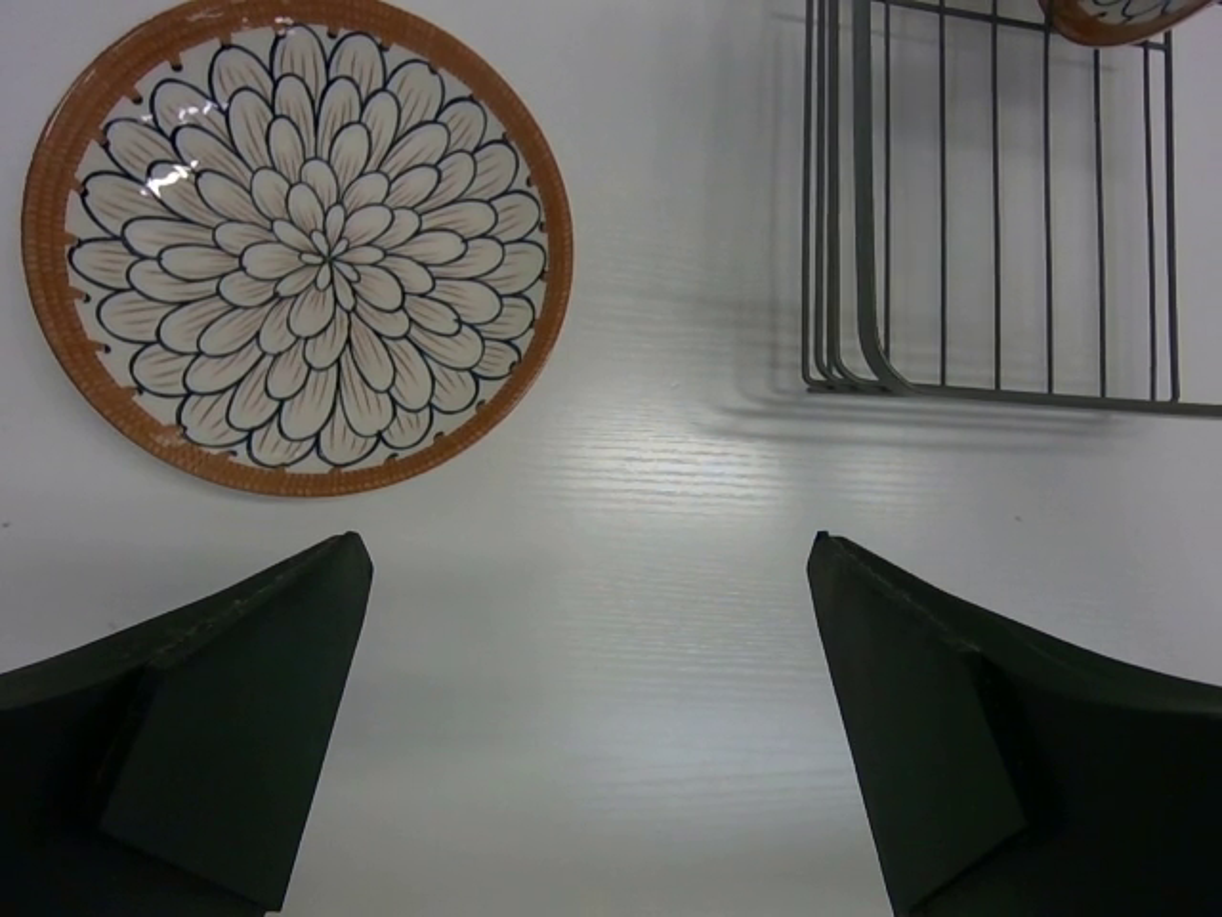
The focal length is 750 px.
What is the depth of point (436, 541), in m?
0.328
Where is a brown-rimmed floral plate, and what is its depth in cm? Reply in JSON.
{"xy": [296, 239], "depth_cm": 31.8}
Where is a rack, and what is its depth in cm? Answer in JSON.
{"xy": [993, 211], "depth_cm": 39.1}
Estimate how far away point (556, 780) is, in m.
0.332
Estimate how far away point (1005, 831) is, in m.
0.075
